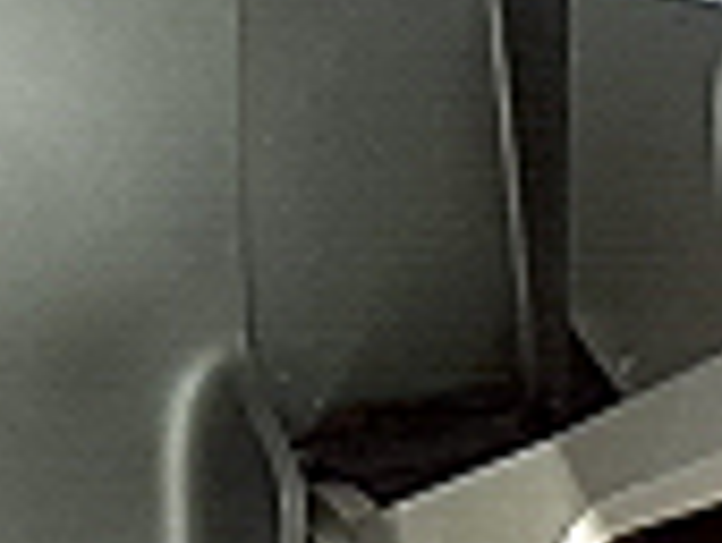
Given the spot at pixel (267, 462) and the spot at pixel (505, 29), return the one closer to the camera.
It's the spot at pixel (267, 462).
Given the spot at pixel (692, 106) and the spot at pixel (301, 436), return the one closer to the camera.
It's the spot at pixel (301, 436).
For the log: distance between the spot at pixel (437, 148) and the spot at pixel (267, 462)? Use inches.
Estimated: 8.0 inches.
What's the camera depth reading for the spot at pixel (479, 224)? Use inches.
16.7 inches, roughly.
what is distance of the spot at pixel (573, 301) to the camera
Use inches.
I'd estimate 16.5 inches.
